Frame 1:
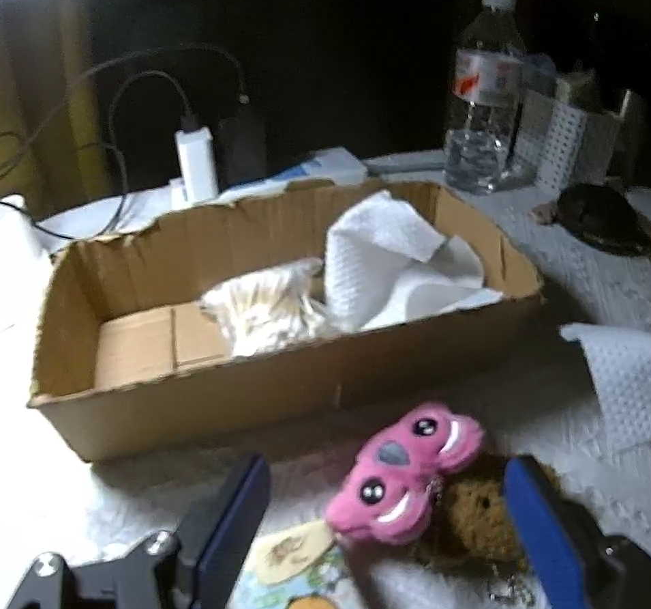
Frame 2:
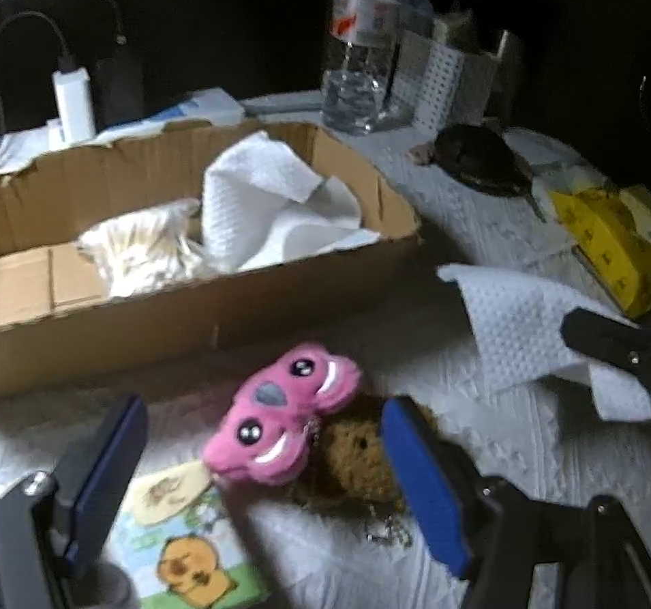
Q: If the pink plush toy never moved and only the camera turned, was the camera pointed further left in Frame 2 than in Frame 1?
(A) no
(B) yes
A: (A) no
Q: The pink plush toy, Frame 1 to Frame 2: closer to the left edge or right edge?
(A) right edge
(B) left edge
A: (B) left edge
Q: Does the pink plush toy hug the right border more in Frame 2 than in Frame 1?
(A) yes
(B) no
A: (B) no
